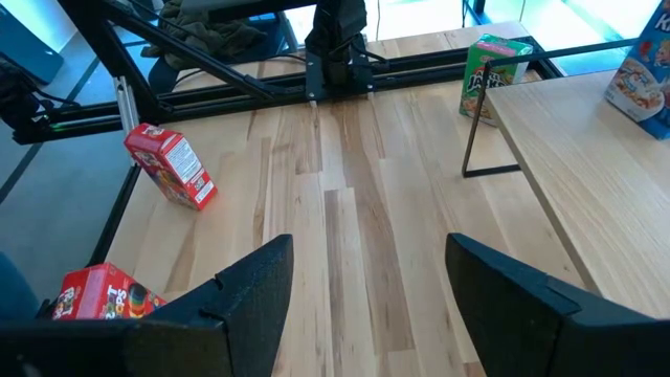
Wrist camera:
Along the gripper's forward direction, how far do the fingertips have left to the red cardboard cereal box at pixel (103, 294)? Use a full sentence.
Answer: The fingertips would draw even with the red cardboard cereal box at pixel (103, 294) after a forward move of 15.8 centimetres.
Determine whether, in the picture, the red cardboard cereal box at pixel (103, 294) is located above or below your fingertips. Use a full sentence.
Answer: In the picture, the red cardboard cereal box at pixel (103, 294) is below the fingertips.
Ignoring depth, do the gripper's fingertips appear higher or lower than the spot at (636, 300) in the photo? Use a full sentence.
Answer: In the photo, the gripper's fingertips appear higher than the spot at (636, 300).
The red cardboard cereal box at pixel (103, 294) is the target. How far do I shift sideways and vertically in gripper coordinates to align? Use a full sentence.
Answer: Aligning the claw with the red cardboard cereal box at pixel (103, 294) in the gripper's own frame takes 22.9 centimetres to the left and 14.3 centimetres down.
